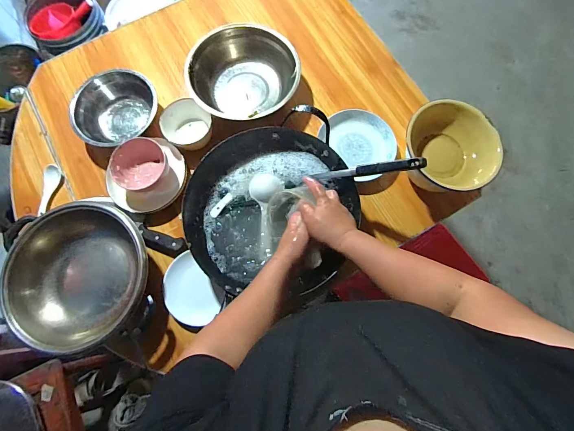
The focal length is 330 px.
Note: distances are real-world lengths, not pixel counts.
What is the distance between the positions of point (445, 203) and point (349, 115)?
298 millimetres

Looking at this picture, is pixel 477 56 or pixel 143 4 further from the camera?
pixel 477 56

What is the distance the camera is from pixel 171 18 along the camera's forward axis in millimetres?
879

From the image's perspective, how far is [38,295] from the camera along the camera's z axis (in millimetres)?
626

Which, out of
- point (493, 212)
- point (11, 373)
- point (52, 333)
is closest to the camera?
point (52, 333)

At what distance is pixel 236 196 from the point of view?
686 millimetres

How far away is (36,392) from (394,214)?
1019mm

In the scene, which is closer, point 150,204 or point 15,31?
point 150,204

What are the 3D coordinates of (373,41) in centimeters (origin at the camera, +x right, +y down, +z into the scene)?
(23.1, -46.5, 87.5)

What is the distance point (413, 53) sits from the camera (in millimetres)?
1752

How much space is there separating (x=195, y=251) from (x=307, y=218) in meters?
0.220

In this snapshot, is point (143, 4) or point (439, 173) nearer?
point (439, 173)

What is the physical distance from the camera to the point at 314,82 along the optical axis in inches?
32.16

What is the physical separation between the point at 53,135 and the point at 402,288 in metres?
0.819

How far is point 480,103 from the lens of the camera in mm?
1736

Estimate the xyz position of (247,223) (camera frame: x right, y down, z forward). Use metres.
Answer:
(-0.081, 0.017, 0.669)

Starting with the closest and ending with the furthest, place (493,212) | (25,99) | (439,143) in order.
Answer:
(439,143) → (25,99) → (493,212)

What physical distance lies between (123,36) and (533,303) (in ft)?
5.770

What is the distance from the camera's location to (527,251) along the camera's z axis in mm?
1438

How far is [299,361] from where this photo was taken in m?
0.280

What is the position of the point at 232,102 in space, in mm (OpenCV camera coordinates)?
(-133, -277, 797)

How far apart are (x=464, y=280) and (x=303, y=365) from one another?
9.95 inches

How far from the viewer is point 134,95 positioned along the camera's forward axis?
0.770m
